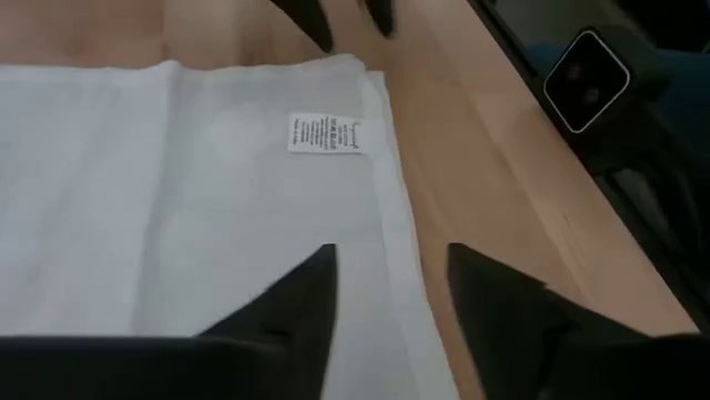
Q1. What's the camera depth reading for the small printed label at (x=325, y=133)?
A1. About 8.4 inches

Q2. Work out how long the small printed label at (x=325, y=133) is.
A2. About 1.7 inches

